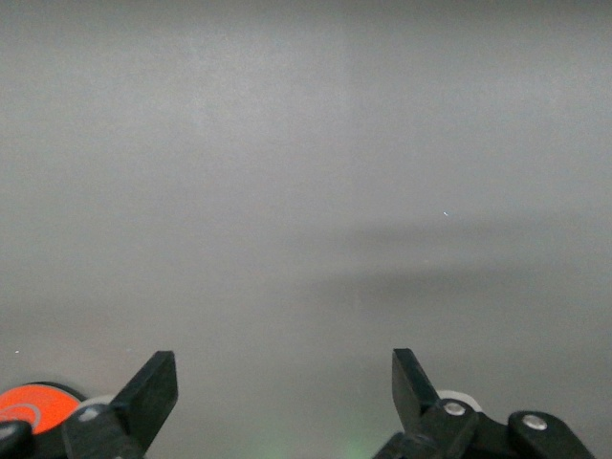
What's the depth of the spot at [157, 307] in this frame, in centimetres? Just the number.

58.3

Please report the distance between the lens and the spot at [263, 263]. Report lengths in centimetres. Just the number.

56.6

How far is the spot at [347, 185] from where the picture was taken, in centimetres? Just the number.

53.9

